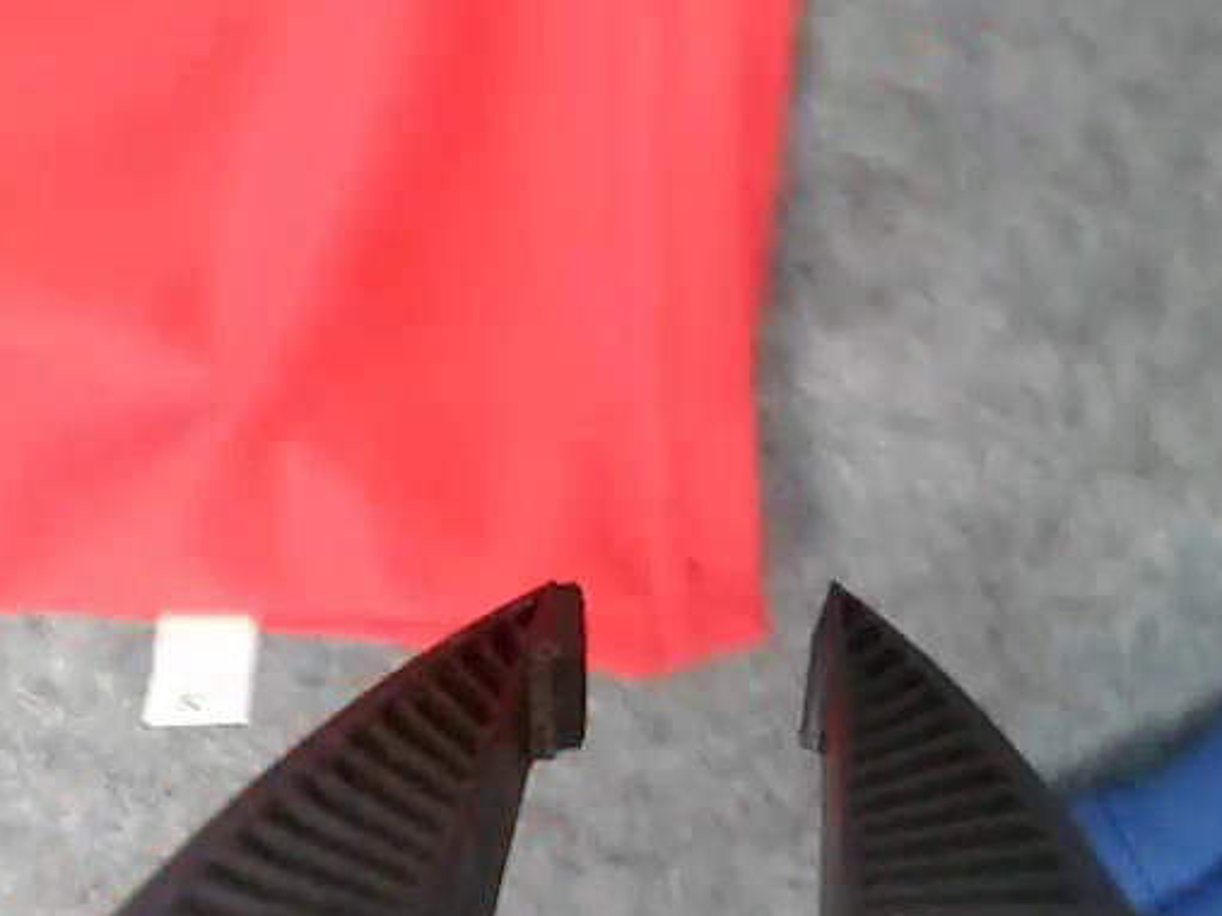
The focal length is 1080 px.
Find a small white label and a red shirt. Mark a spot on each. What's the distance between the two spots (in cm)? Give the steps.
Small white label: pixel (201, 666), depth ≈ 18.8 cm
Red shirt: pixel (683, 589), depth ≈ 18.0 cm
Difference across the image ≈ 8.4 cm
Depth difference = 18.8 − 18.0 = 0.8 cm
Total distance = √(difference across the image² + depth difference²) = √(8.4² + 0.8²) = 8.4 cm
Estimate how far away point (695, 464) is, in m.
0.171
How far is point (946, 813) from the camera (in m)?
0.092
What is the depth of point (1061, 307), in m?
0.162
